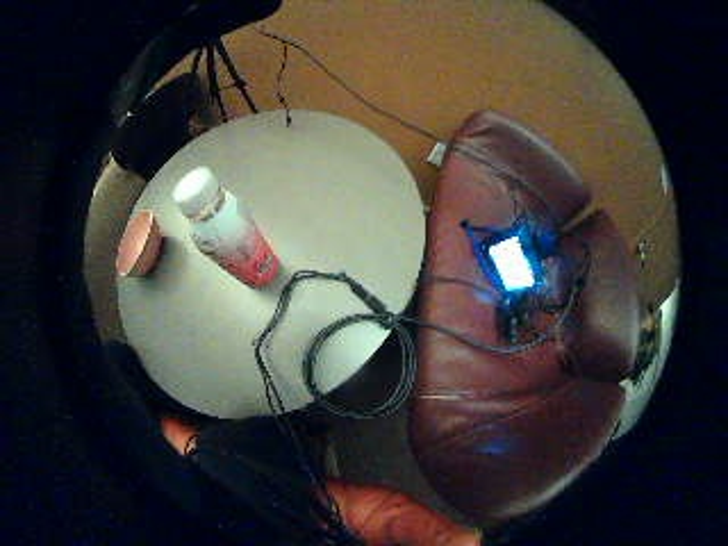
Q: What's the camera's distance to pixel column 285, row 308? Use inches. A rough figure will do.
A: Estimated at 9 inches.
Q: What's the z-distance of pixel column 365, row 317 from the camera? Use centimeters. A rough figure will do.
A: Estimated at 25 centimeters.
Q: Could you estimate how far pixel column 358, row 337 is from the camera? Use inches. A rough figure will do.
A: About 10 inches.
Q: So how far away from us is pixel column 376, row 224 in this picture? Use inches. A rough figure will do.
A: I'd say 13 inches.
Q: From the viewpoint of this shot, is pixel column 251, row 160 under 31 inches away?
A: Yes
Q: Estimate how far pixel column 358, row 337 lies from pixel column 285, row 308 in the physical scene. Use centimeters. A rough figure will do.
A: The distance is about 12 centimeters.
